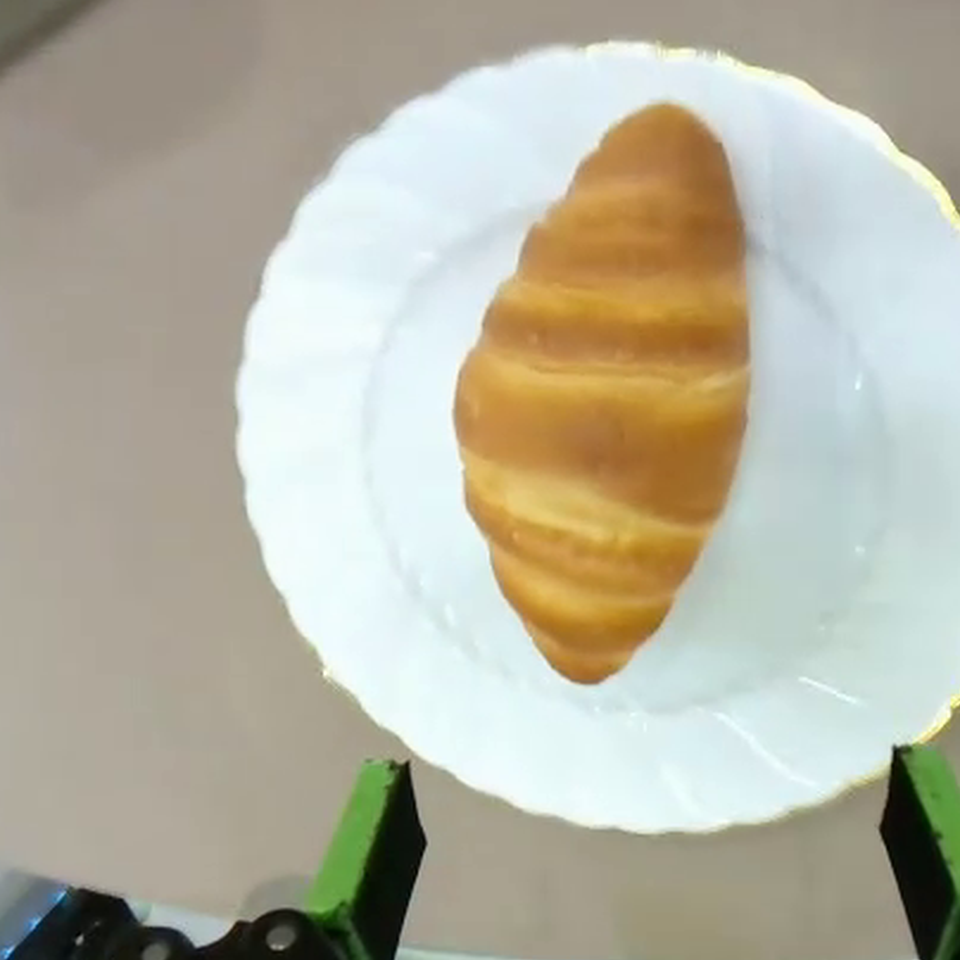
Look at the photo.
**Which is nearer to us in this shot, the round white plate or the bread?
A) the bread
B) the round white plate**
A

**Check whether the bread measures more than 0.03 m from side to side.
A) Yes
B) No**
A

**What's the biggest dimension of the bread?
A) 0.07 m
B) 0.05 m
C) 0.12 m
D) 0.19 m**
C

